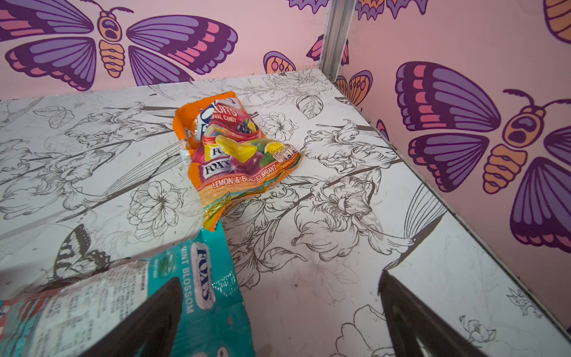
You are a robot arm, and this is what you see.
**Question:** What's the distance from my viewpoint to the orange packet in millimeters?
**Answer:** 197

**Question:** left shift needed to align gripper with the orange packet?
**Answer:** yes

